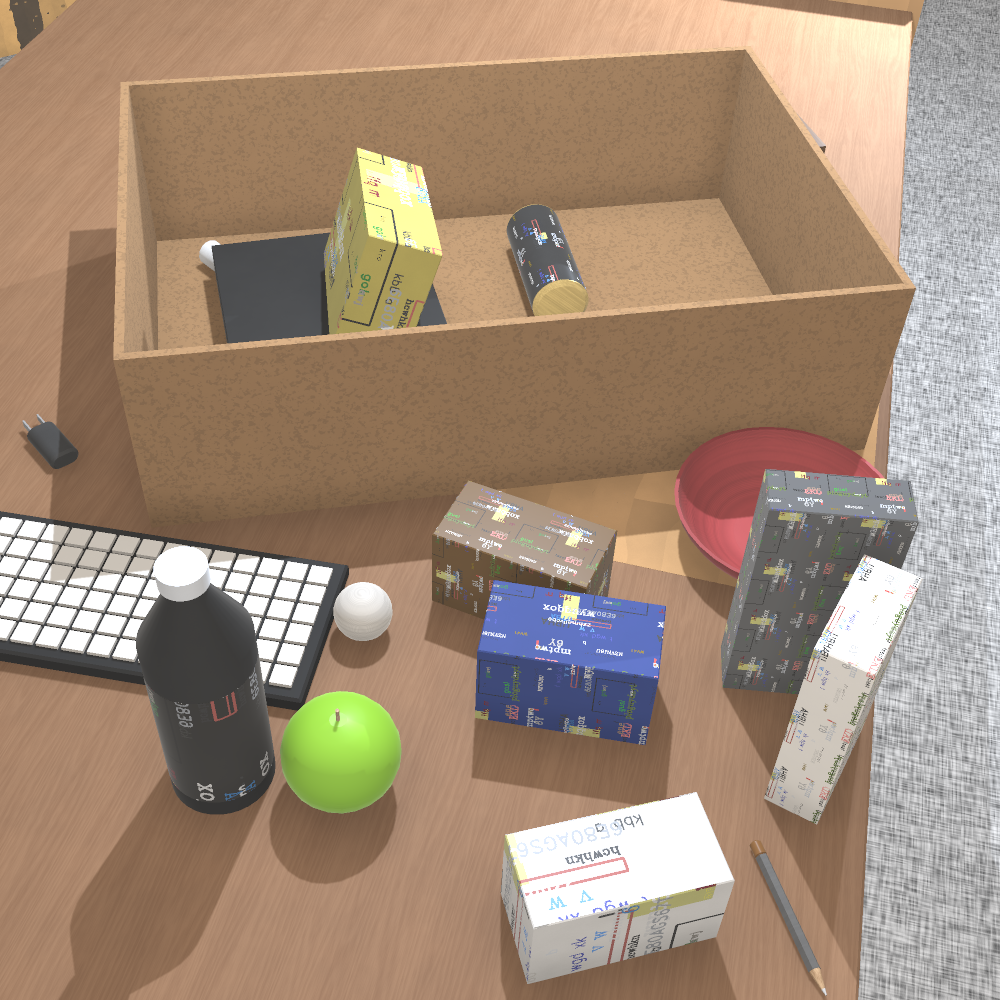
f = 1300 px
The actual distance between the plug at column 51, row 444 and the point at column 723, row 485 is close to 21.7 inches.
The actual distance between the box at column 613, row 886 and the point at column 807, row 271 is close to 25.4 inches.
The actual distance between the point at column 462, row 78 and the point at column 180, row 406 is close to 18.9 inches.
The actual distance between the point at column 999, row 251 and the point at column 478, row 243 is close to 62.7 inches.
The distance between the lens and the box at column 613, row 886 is 29.4 inches.
